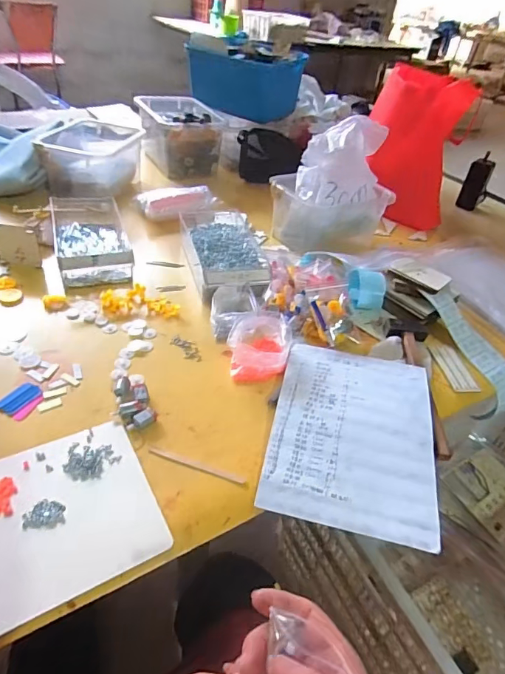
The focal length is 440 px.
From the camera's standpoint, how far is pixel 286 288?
0.743 meters

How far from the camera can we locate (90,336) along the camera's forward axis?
2.184 ft

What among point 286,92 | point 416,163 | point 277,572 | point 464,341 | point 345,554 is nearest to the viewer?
point 345,554

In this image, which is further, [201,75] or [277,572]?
[201,75]

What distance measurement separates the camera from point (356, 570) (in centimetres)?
60.1

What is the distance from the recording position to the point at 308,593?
2.498 ft

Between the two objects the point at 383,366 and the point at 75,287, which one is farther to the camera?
the point at 75,287

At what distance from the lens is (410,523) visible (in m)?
0.485

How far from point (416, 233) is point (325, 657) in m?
0.988

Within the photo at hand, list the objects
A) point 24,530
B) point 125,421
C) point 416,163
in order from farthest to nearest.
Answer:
point 416,163 > point 125,421 > point 24,530

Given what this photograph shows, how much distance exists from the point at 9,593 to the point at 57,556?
0.045 metres

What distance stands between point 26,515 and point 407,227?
1.056 meters

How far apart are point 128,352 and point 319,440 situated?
0.996 ft

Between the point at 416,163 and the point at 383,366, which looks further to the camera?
the point at 416,163

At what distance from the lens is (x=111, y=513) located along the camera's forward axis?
454mm

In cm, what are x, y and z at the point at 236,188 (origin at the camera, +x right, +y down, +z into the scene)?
(-4.6, -43.4, 127.0)

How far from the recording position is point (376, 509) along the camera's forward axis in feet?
1.626

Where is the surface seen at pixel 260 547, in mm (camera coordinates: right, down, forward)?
(15, 406, 839)

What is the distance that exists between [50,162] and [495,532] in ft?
3.954

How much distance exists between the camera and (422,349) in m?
0.740

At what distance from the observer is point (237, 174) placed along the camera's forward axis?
1283 millimetres

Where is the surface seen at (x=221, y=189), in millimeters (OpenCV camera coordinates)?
(-89, -427, 1263)

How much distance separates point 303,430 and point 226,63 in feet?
3.723
